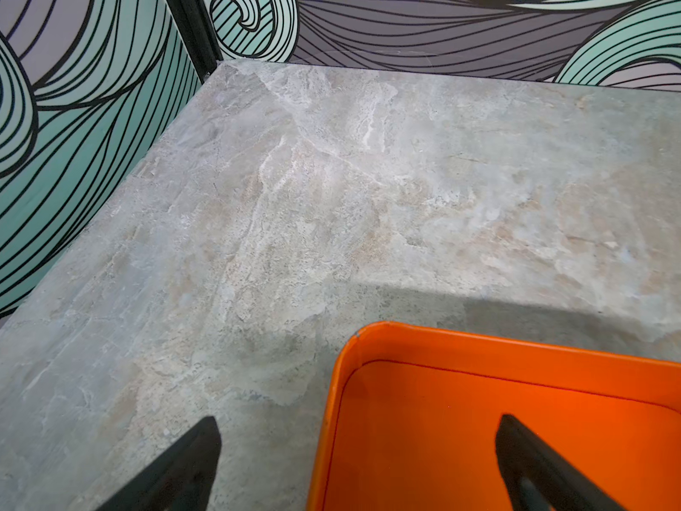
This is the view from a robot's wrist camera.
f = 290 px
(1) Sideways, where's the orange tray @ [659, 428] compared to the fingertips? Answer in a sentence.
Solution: Measured sideways from the fingers, the position of the orange tray is 15.0 cm to the right.
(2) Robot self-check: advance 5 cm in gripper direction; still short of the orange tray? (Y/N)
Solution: N
